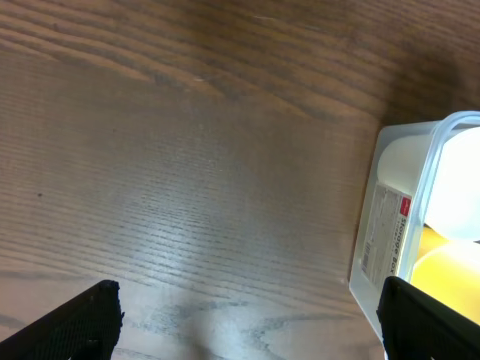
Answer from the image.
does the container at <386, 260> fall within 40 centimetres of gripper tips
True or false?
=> True
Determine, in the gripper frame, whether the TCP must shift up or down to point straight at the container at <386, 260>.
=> Down
